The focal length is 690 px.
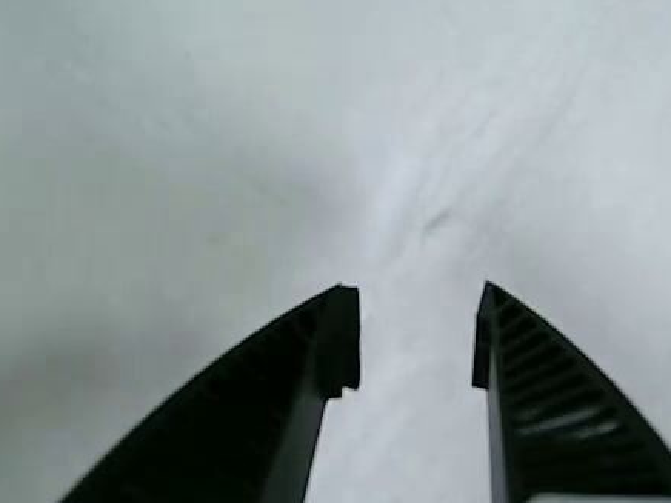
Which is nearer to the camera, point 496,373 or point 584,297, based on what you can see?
point 496,373

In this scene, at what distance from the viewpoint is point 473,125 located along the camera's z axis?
0.202 m

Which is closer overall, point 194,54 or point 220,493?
point 220,493

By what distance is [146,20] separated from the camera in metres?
0.200

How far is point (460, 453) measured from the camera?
0.175 m

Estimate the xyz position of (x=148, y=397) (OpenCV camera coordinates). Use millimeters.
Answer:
(-44, 34, 171)

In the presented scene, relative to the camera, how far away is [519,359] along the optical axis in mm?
109

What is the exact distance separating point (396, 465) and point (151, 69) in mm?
124

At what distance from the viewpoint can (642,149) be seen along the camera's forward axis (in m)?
0.207

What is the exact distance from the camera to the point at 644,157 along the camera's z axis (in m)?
0.206

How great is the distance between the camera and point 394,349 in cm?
18.0

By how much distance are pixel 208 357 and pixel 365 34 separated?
0.343ft

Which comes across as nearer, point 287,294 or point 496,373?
point 496,373

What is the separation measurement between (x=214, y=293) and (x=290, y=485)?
86 millimetres

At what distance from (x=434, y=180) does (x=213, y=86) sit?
0.068 metres

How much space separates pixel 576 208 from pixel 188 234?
11.0 cm

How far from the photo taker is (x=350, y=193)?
19.1 centimetres

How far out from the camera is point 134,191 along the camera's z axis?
185 mm

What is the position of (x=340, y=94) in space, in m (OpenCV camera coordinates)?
(0.001, -0.046, 0.200)

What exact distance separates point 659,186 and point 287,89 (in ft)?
0.379

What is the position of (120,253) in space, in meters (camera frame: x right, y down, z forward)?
(-0.054, 0.000, 0.180)
